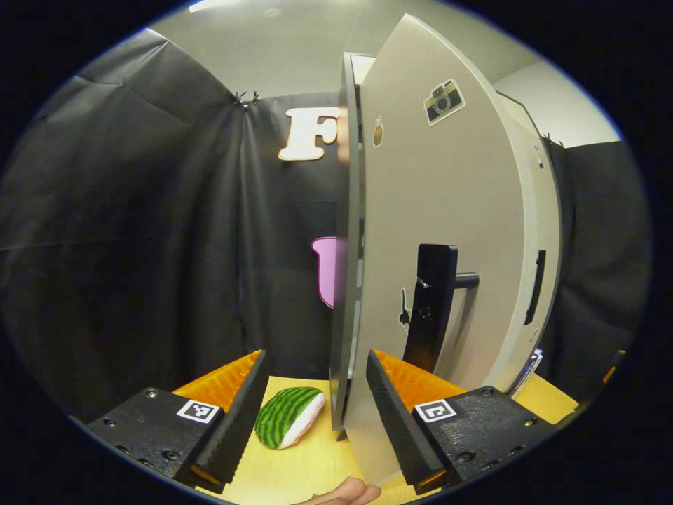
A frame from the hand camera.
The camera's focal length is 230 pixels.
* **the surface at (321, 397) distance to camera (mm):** 515
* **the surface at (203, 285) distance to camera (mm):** 604
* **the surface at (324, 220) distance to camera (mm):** 770
